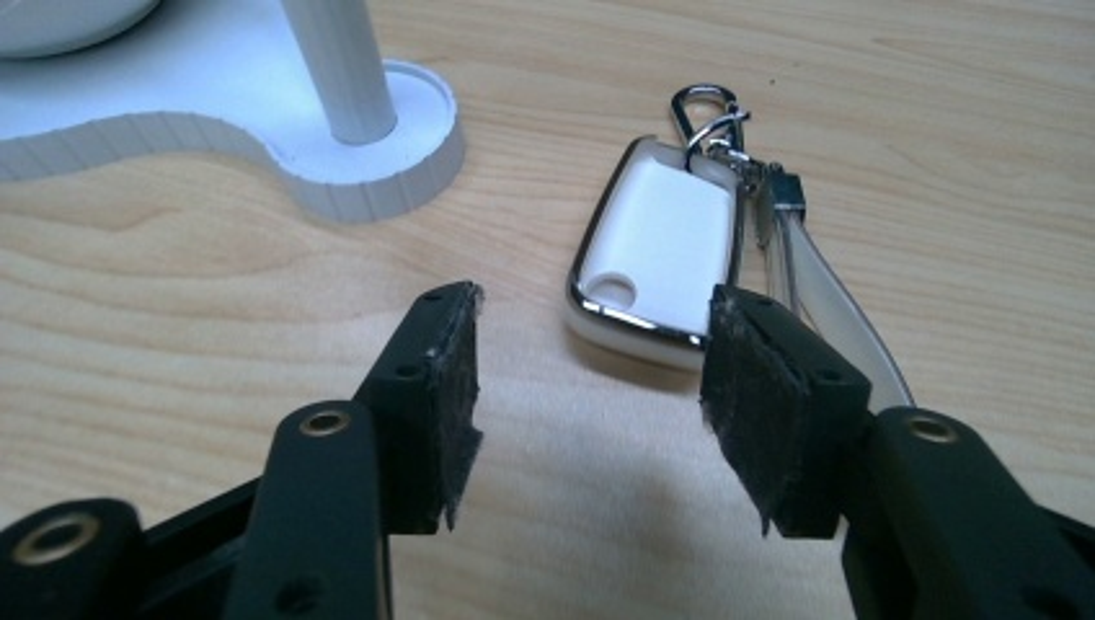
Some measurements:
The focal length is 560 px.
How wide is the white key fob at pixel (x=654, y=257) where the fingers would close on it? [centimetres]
approx. 4.0 cm
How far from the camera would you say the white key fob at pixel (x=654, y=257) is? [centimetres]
approx. 14.5 cm
